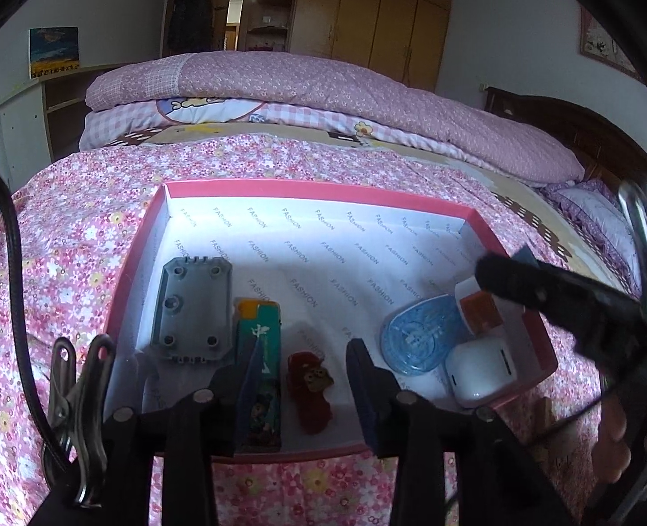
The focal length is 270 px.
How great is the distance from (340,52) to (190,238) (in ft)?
9.27

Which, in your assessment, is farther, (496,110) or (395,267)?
(496,110)

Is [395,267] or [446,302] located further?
[395,267]

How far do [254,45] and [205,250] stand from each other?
124.67 inches

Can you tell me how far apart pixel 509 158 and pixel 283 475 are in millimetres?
1094

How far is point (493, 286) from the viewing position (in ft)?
0.36

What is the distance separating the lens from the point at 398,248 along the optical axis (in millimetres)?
219

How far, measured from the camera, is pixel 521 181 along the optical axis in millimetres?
843

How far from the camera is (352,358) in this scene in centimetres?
10.3

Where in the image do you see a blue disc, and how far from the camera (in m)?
[418,334], 0.153 m

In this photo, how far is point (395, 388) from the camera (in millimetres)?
81

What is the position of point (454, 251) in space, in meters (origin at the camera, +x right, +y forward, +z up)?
(0.125, 0.238, 0.012)

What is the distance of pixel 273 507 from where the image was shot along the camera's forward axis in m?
0.09

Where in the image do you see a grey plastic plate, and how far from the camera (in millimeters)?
[193,311], 137 millimeters

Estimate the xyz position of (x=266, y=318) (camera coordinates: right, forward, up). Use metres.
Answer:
(-0.030, 0.140, -0.029)

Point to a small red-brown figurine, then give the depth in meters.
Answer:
(311, 383), 0.120 meters

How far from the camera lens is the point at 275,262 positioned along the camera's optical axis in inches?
7.09

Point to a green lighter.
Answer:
[269,349]

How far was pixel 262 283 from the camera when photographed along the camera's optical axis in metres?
0.17

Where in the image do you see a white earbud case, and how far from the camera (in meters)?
(482, 374), 0.136 meters

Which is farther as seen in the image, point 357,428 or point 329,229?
point 329,229

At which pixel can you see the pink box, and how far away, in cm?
[313,190], 20.7 cm

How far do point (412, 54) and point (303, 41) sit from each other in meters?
1.14
